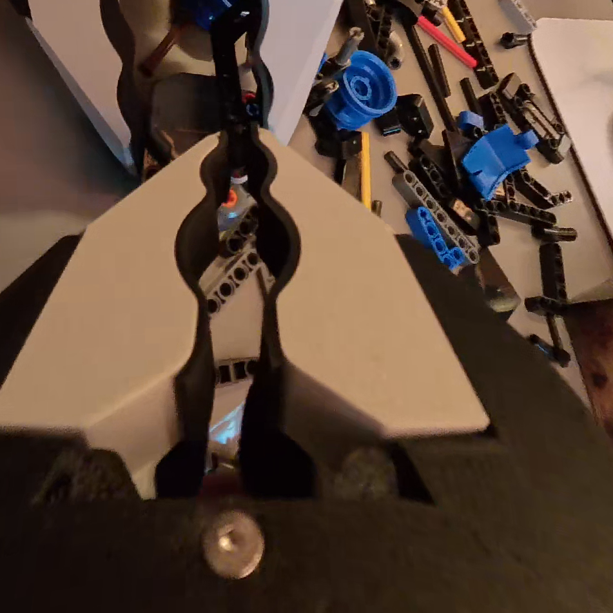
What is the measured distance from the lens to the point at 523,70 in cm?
32.2

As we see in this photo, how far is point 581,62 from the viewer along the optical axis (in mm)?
357

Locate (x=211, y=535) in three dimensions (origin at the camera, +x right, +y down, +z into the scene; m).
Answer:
(-0.010, 0.021, 0.056)

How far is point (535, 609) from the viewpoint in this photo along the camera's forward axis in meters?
0.06

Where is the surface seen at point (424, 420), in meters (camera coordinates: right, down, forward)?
(0.014, 0.012, 0.072)

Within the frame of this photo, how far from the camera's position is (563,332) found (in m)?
0.30

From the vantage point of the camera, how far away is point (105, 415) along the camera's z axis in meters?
0.07

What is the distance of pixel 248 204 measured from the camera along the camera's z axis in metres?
0.18

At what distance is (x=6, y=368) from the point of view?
2.71 inches

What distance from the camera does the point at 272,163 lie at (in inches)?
4.37

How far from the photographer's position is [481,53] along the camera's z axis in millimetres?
286
